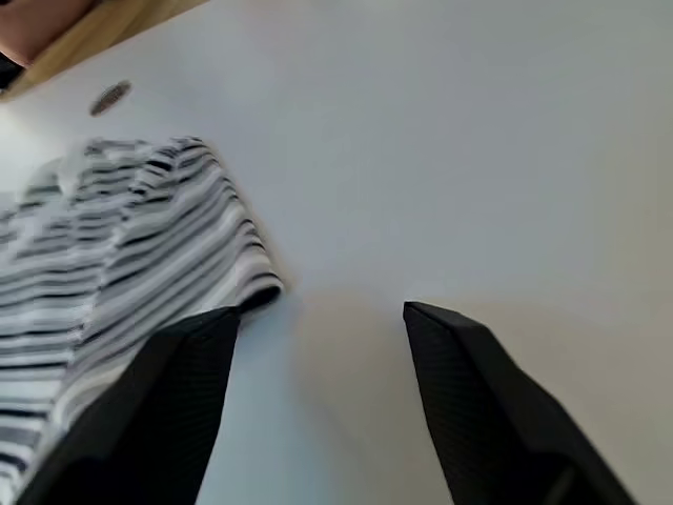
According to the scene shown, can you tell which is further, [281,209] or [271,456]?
[281,209]

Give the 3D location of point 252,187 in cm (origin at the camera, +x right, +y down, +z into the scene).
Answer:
(-4.3, -4.7, 16.9)

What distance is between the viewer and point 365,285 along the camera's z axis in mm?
120

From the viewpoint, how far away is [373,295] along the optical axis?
0.12 metres

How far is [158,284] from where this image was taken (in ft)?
0.49

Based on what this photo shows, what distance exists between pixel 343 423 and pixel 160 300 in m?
0.10

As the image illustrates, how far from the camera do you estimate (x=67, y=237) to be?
0.19 meters

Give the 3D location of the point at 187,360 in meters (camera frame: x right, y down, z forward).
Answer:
(-0.032, 0.018, 0.071)

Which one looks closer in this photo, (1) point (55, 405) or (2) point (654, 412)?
(2) point (654, 412)

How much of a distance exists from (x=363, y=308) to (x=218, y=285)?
0.217 feet

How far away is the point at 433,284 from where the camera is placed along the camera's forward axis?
11.3cm

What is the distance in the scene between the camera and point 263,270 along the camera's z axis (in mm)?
134

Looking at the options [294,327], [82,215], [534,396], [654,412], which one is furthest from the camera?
[82,215]

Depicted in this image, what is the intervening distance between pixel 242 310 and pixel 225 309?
1.20 inches

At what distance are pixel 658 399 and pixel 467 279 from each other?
0.189ft

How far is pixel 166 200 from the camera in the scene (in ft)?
0.58

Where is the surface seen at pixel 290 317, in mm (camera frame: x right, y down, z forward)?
(-16, 16, 123)

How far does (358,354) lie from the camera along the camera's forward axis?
107 millimetres

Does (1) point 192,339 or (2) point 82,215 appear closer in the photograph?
(1) point 192,339

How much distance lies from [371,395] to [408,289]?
38 millimetres

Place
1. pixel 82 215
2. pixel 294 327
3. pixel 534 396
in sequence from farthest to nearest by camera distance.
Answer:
pixel 82 215
pixel 294 327
pixel 534 396

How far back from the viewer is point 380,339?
0.353ft

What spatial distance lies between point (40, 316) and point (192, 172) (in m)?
0.11
